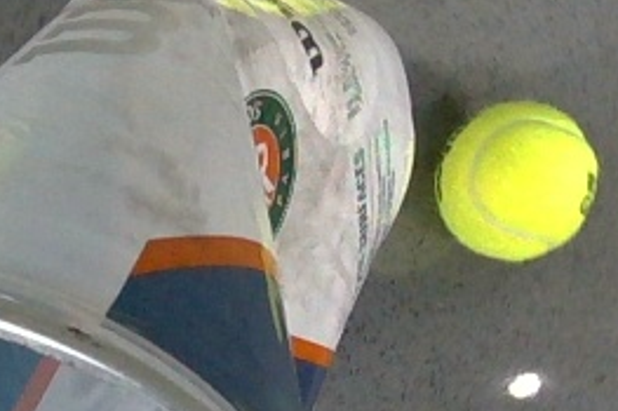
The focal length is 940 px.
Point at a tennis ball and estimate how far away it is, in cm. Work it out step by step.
Position in the image: (518, 179)
Endpoints: (482, 251), (553, 108)
Apparent span = sqrt((553 - 482)**2 + (251 - 108)**2) = 160 px
Actual span ~ 6.4 cm
Depth = focal length * actual span / apparent span = 940 * 6.4 / 160 = 37.6 cm
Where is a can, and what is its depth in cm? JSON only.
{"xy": [15, 297], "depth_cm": 8.1}
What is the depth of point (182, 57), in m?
0.134
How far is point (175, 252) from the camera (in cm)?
9.6
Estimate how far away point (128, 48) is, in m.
0.131
